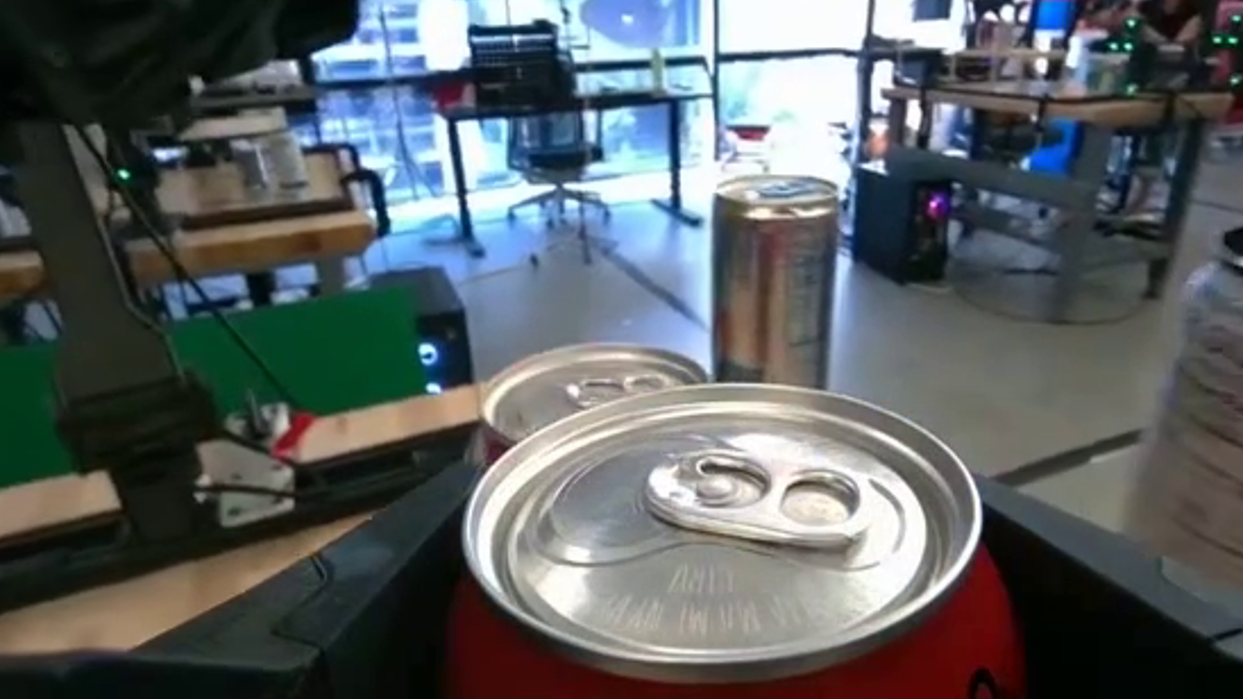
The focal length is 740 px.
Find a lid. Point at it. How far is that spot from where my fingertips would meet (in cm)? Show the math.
Where the fingertips would meet: pixel (729, 502), depth ≈ 10.9 cm
Lid: pixel (724, 527), depth ≈ 7.7 cm
Forward = object depth - fingertip depth = 7.7 - 10.9 = -3.2 cm
Right of the fingertips ≈ -0.4 cm
Down from the fingertips ≈ -0.3 cm
Distance = √(forward² + right² + down²) = √((-3.2)² + (-0.4)² + (-0.3)²) = 3.2 cm
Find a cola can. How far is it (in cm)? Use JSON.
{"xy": [736, 625], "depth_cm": 6.8}
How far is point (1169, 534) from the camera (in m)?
0.149
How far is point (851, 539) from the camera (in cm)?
7.5
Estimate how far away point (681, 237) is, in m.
4.253
